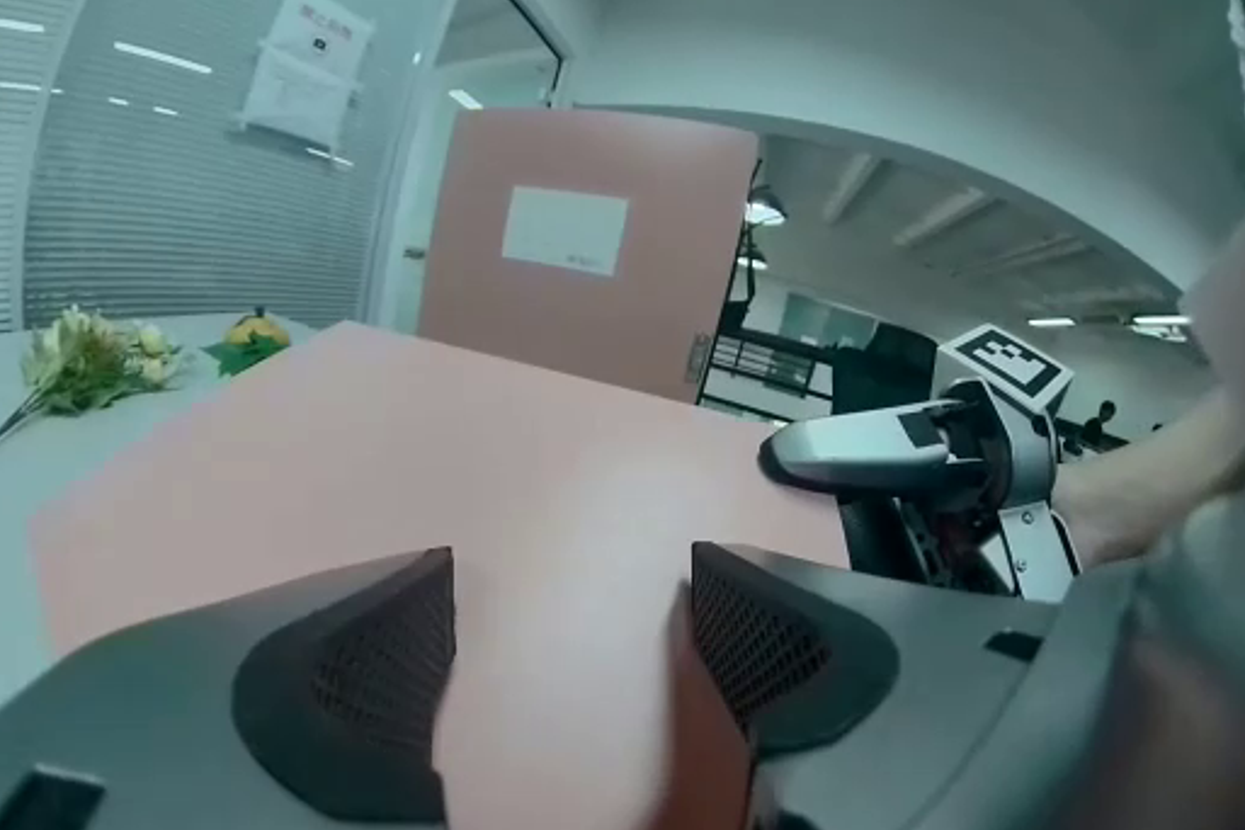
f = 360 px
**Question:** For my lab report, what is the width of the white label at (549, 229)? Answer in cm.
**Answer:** Around 5 centimetres, I'd say.

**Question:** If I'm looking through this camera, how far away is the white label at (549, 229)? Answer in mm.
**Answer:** The camera is 259 millimetres from the white label at (549, 229).

